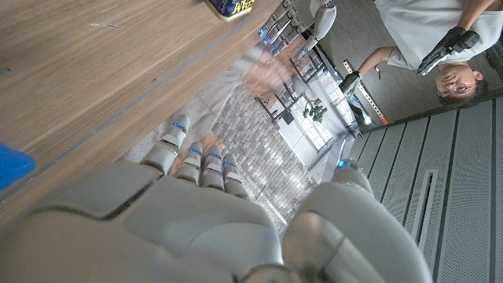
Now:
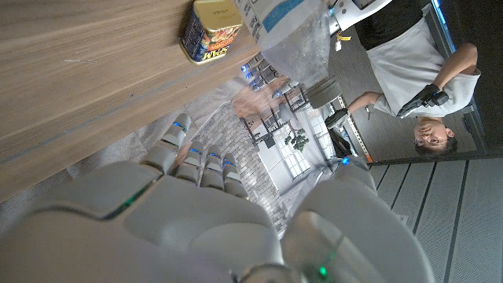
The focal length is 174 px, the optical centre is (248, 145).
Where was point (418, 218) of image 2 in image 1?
[449, 169]
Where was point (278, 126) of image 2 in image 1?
[294, 100]
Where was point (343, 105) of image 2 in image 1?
[349, 70]
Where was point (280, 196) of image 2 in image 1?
[309, 171]
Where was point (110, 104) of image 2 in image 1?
[134, 92]
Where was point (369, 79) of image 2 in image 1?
[376, 36]
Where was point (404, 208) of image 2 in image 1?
[432, 162]
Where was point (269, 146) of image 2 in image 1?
[288, 122]
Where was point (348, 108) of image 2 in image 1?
[359, 71]
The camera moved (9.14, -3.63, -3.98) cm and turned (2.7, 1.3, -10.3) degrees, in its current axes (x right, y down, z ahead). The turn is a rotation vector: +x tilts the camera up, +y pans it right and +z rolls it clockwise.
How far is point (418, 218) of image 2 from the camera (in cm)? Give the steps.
Match in image 1: (449, 169)
Lens distortion: small, but non-square pixels can throw off triangulation
Depth ≈ 137.3 cm
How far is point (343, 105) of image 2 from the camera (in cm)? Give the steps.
Match in image 1: (349, 70)
Lens distortion: small, but non-square pixels can throw off triangulation
Depth ≈ 206.4 cm
